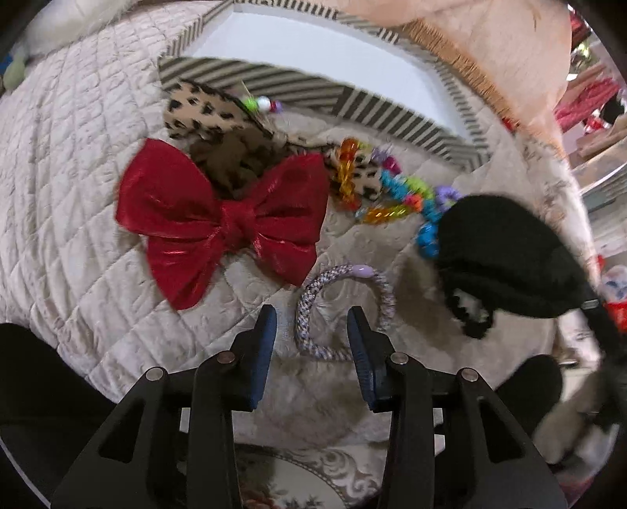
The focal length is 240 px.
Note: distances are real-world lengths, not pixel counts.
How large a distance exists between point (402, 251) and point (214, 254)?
0.391 feet

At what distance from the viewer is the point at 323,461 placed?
0.839 ft

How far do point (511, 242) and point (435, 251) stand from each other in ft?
0.224

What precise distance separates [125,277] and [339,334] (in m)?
0.125

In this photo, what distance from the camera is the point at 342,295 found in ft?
0.449

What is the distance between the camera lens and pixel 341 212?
151 millimetres

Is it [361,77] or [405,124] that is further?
[361,77]

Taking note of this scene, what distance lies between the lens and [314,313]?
5.11 inches

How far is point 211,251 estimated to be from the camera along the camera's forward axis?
0.102 meters

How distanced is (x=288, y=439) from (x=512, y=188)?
42.8 centimetres

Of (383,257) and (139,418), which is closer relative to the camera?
(139,418)

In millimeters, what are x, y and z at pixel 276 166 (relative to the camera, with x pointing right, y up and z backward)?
(-16, 43, -110)

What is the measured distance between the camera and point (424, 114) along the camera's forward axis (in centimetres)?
22.7

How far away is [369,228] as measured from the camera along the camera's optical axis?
0.505ft

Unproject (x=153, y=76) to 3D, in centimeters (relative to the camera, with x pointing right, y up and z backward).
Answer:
(-14.4, 16.6, -14.0)

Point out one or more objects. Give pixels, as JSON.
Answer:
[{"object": "braided hair tie", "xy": [341, 309]}]

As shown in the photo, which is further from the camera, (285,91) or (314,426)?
(285,91)

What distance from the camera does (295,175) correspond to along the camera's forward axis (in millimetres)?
111
